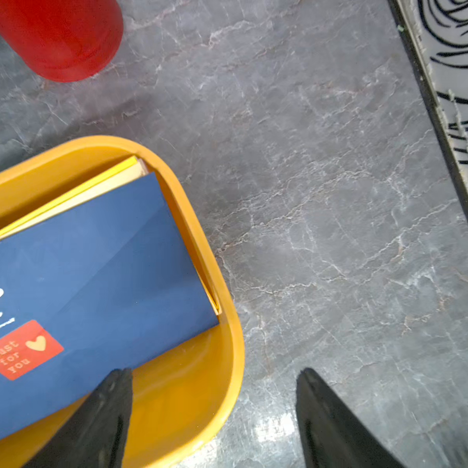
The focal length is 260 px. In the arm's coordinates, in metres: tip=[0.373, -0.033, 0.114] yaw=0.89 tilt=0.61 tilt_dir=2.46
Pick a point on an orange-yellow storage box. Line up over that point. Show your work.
Orange-yellow storage box: at (231, 316)
Where the gripper would land: (214, 329)
Error right in the image ≈ 0.009 m
Error up in the image ≈ 0.016 m
Image right, in the arm's axes = (cos(yaw), sin(yaw)) = (cos(0.89), sin(0.89)) = (0.629, 0.777)
Image up, in the arm's axes = (-sin(yaw), cos(yaw)) = (-0.777, 0.629)
Move = error right × image right + error up × image up = 0.009 × (0.629, 0.777) + 0.016 × (-0.777, 0.629) = (-0.007, 0.017) m
Target = tip + move = (0.373, -0.033) + (-0.007, 0.017) = (0.366, -0.016) m
Distance to move = √((-0.007)² + 0.017²) = 0.018 m
Lined up before the move (within 0.02 m)? 0.018 < 0.02, so yes
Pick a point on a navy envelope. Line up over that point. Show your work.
Navy envelope: at (73, 268)
Where the gripper would land: (214, 329)
Error right in the image ≈ -0.078 m
Error up in the image ≈ 0.039 m
Image right, in the arm's axes = (cos(yaw), sin(yaw)) = (cos(0.89), sin(0.89)) = (0.629, 0.777)
Image up, in the arm's axes = (-sin(yaw), cos(yaw)) = (-0.777, 0.629)
Move = error right × image right + error up × image up = -0.078 × (0.629, 0.777) + 0.039 × (-0.777, 0.629) = (-0.079, -0.036) m
Target = tip + move = (0.373, -0.033) + (-0.079, -0.036) = (0.294, -0.069) m
Distance to move = √((-0.079)² + (-0.036)²) = 0.087 m
Lined up before the move (within 0.02 m)? 0.087 ≥ 0.02, so no
